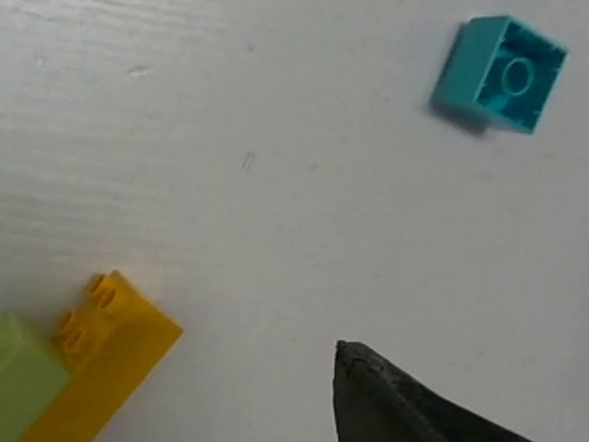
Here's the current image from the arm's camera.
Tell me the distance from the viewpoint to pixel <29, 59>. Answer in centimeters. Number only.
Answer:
20.9
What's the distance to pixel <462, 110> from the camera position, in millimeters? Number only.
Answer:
279
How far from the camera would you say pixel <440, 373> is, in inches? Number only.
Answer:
12.4
